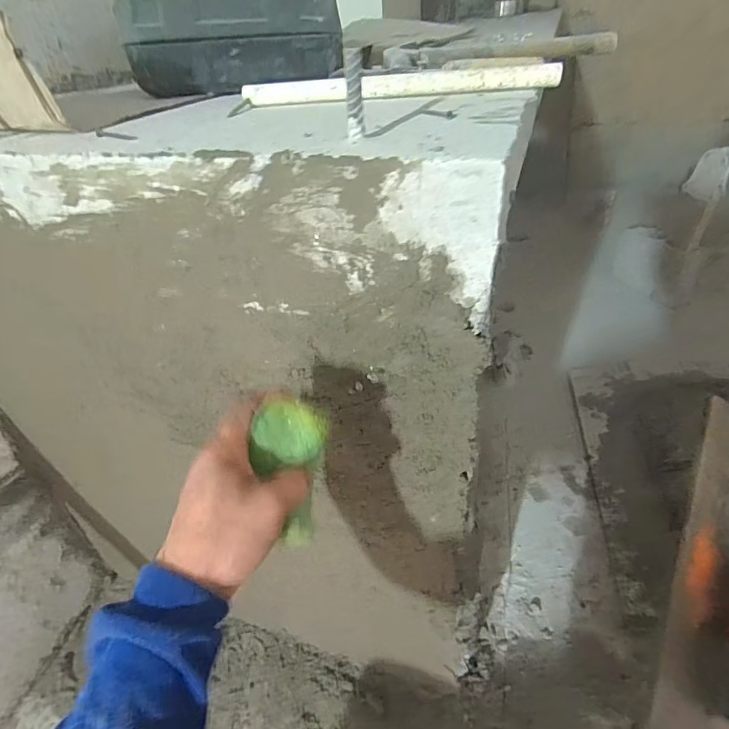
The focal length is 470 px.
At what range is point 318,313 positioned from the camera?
392mm

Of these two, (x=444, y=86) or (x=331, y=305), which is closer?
(x=331, y=305)

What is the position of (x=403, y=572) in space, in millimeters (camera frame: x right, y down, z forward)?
(49, 259, 587)

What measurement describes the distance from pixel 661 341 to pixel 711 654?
51.62 inches

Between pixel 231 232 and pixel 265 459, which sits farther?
pixel 231 232

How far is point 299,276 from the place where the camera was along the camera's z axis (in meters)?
0.376

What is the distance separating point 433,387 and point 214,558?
0.214 meters

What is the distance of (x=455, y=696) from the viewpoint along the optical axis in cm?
76.7

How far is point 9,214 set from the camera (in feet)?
1.469

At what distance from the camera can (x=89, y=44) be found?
0.765 metres

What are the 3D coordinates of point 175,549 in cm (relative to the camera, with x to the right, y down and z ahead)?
(-10.8, 10.5, 26.8)

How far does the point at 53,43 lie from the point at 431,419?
0.802 m

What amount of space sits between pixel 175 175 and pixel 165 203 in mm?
30

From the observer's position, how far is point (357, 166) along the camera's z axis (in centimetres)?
31.2

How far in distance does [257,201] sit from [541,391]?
1148mm

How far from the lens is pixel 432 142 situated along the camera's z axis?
1.070ft

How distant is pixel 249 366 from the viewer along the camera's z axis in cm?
45.7

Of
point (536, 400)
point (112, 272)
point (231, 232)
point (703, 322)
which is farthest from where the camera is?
point (703, 322)

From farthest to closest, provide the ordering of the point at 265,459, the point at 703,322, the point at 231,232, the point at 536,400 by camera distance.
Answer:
the point at 703,322 → the point at 536,400 → the point at 231,232 → the point at 265,459

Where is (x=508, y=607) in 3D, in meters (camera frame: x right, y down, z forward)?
(0.268, 0.452, 0.873)

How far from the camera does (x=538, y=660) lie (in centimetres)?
80.5

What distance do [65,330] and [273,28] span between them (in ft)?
1.430

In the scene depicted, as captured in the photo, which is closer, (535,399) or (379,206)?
(379,206)
